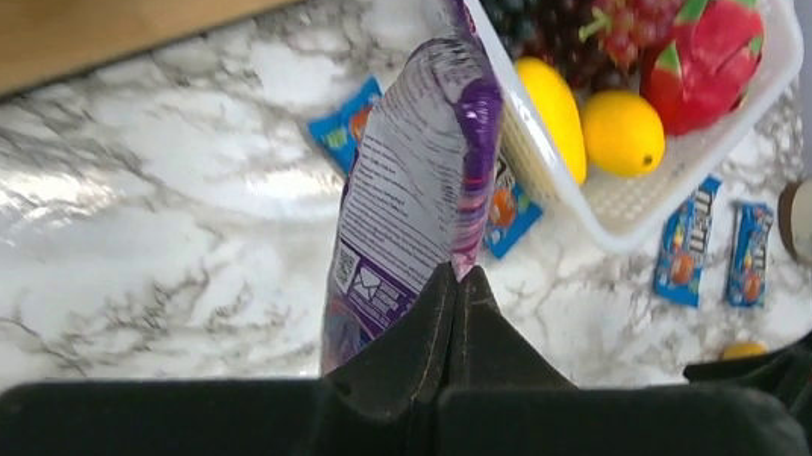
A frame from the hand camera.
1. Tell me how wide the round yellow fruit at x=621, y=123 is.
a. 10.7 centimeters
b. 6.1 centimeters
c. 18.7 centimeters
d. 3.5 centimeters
b. 6.1 centimeters
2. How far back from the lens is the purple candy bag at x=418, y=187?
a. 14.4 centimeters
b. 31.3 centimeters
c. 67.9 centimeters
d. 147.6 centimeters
a. 14.4 centimeters
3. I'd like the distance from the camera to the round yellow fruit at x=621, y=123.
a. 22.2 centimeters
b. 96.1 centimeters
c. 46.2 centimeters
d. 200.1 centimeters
c. 46.2 centimeters
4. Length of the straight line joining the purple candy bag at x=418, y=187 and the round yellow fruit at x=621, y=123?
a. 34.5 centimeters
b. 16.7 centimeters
a. 34.5 centimeters
